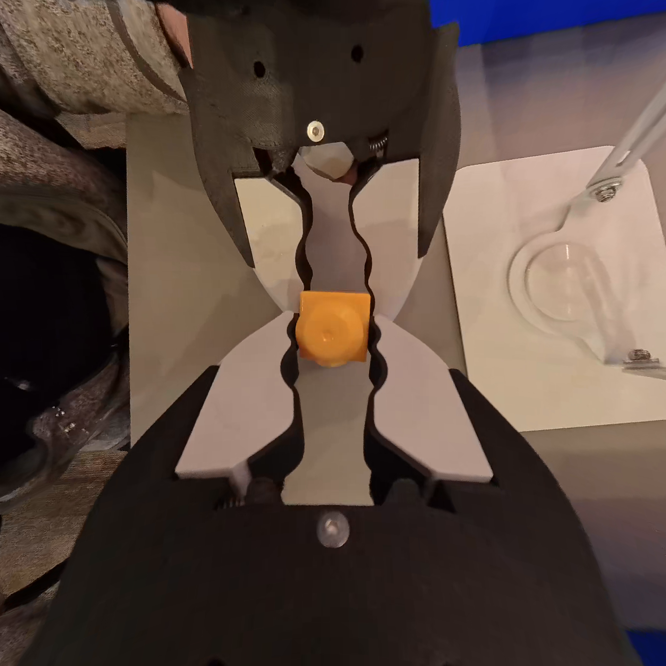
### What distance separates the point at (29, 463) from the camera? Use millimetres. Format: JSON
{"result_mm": 246}

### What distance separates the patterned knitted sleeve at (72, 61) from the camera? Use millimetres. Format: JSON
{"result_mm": 215}

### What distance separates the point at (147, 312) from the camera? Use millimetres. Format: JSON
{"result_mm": 257}

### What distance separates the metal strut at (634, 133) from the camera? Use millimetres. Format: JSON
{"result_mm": 165}

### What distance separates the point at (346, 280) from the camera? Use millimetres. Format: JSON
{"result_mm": 247}

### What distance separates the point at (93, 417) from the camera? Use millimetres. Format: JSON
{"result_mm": 298}

